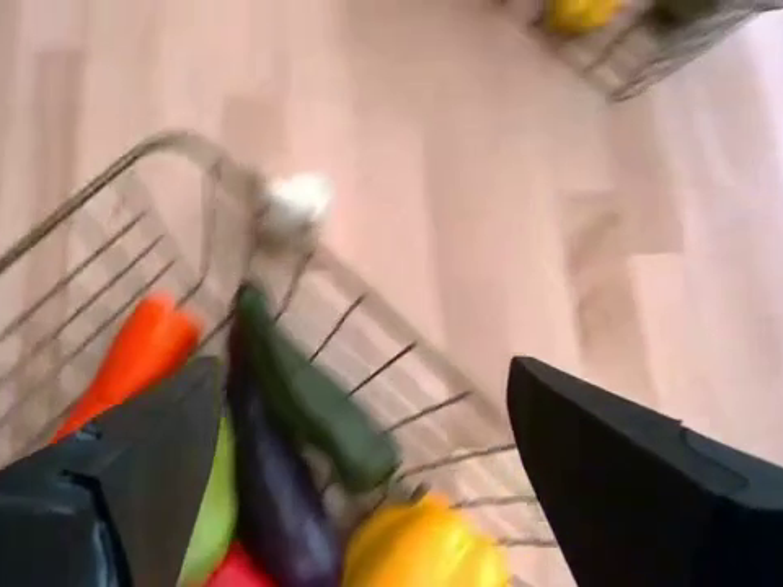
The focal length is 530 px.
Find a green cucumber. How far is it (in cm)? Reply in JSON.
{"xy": [312, 408], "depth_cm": 25.9}
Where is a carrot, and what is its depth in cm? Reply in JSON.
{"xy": [157, 339], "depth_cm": 28.7}
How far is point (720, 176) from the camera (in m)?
0.39
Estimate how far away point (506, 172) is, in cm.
37.6
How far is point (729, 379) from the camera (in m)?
0.35
